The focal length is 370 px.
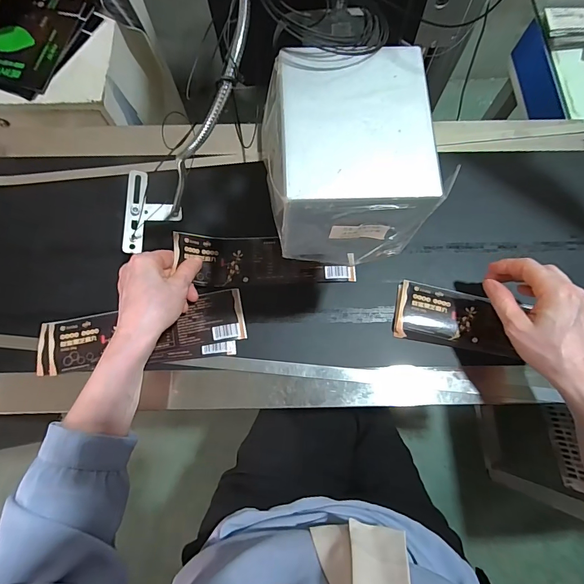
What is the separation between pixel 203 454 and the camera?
41.65 inches

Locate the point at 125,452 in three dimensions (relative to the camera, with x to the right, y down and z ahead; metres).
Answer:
(-0.166, 0.161, 0.372)

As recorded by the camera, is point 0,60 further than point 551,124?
Yes

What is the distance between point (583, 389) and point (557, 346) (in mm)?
41

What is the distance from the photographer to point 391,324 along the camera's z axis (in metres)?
0.456

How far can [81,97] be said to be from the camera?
721 millimetres

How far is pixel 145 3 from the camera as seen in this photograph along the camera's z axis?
2.947 feet

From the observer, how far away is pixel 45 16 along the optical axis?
0.742m

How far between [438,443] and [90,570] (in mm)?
957

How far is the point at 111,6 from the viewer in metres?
0.735

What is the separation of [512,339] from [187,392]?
14.90 inches

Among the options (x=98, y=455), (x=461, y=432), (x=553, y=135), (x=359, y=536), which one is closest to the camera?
(x=98, y=455)

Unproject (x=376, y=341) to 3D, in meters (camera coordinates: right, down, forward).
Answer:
(0.104, 0.061, 0.460)

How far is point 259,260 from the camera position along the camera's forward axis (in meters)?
0.481

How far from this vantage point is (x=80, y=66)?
71.4 centimetres

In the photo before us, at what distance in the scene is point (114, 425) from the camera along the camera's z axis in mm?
361

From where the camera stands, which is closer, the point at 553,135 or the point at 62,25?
the point at 553,135

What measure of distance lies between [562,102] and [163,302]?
0.734 m

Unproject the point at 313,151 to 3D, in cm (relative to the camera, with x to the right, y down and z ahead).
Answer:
(1.3, -8.5, 22.5)

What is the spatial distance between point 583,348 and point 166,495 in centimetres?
103.6

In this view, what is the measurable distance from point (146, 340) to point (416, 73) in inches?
12.83

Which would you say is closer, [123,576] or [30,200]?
[123,576]

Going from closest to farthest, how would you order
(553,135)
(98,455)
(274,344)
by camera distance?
1. (98,455)
2. (274,344)
3. (553,135)
